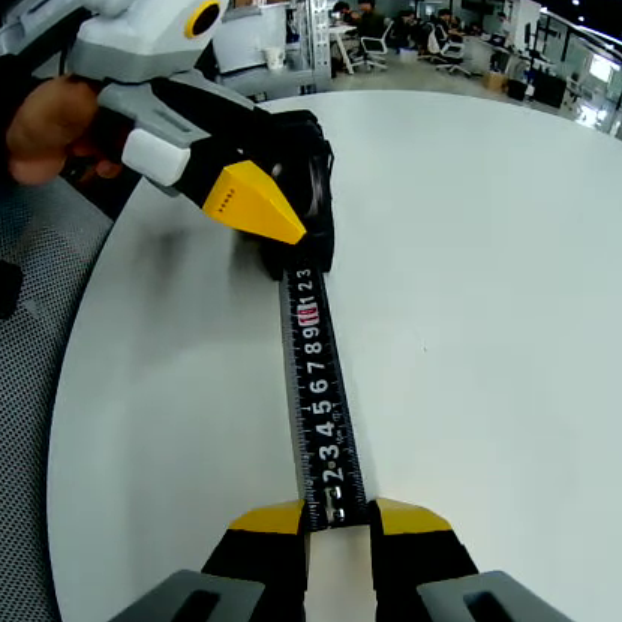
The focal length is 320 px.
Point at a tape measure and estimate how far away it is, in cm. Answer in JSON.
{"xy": [330, 474], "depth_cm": 11.8}
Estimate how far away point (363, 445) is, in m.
0.14
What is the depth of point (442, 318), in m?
0.17
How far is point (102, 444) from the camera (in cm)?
14.4
